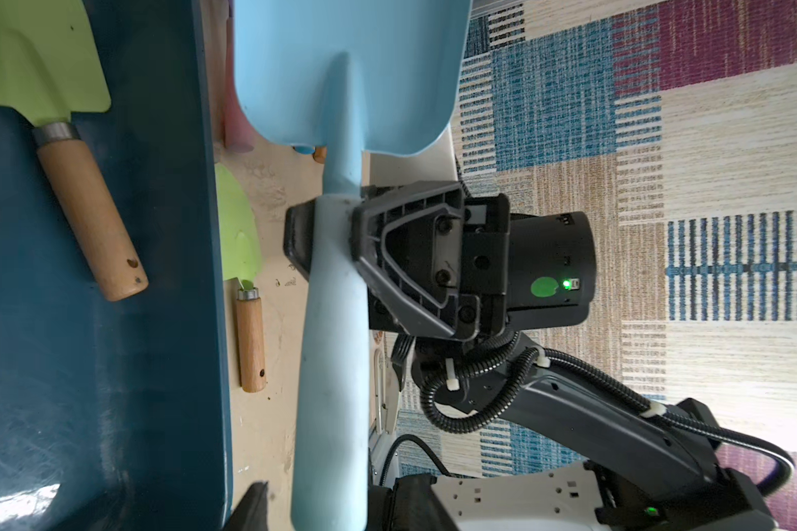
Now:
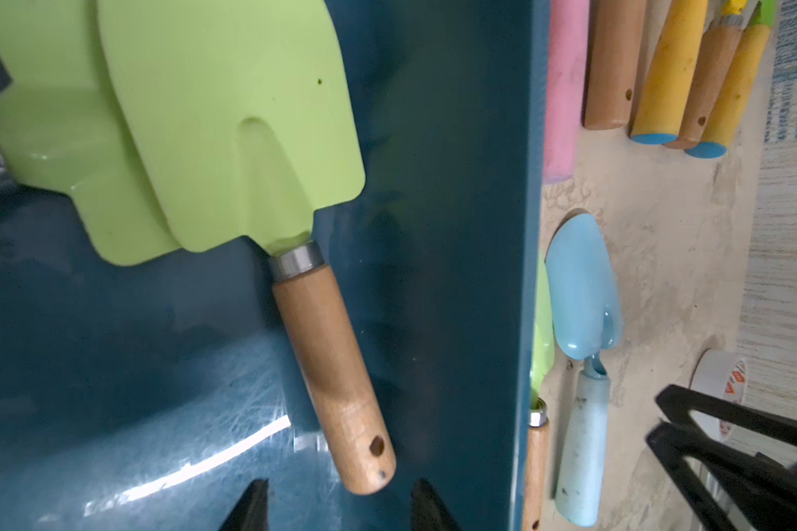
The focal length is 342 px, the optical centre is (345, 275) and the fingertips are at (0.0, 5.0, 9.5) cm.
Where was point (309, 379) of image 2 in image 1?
[71, 214]
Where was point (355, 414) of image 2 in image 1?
[113, 236]
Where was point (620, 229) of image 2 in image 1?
[292, 199]
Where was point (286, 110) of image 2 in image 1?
[45, 37]
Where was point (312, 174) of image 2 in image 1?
[65, 83]
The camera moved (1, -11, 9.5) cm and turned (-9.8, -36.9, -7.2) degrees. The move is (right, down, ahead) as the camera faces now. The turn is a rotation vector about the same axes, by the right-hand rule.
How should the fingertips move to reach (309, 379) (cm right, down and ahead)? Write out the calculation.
Same point in image 1: (71, 214)
Lens distortion: small
With the camera's turn undone = (71, 214) rotated by (9.8, 36.9, 7.2) degrees = (340, 155)
Shift in y = 155 - 379 = -224 px
Pixels from centre = 155 - 275 = -120 px
Depth = (focal length * move down - pixels from centre * move ahead) / shift = (342 * (-11) - (-120) * 9.5) / (-224) = (-3762 - (-1140)) / (-224) = -2622 / (-224) = 11.7 cm
Right of the camera: about -1.2 cm
Down from the camera: about 3.3 cm
From the fingertips = (right, down, depth) - fingertips = (-1.2, 3.3, 11.7) - (0.0, 5.0, 9.5) = (-1.2, -1.7, 2.2) cm
Is that point where the fingertips would close? no
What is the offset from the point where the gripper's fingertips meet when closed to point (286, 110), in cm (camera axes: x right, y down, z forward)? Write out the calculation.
Same point in image 1: (45, 37)
Lens distortion: small, but non-square pixels can throw off triangulation
Depth: about 10.8 cm
Right of the camera: about -1.8 cm
Down from the camera: about -4.9 cm
From the fingertips = (right, down, depth) - fingertips = (-1.8, -4.9, 10.8) - (0.0, 5.0, 9.5) = (-1.8, -9.9, 1.3) cm
Is that point where the fingertips would close? no
